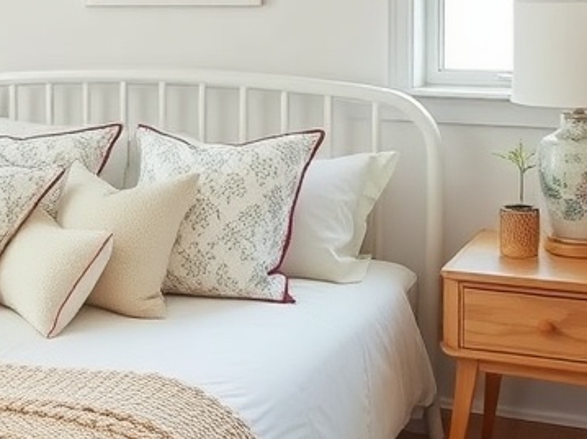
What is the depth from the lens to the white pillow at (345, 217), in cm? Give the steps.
Edge pixels: (356, 154), (318, 281)
Actual span across the view ≈ 34.3 cm
Span in the image = √((356 - 318)² + (281 - 154)²) = 133 px
Focal length ≈ 1230 px
Depth = focal length · actual span / span in the image = 1230 · 34.3 / 133 = 317.2 cm
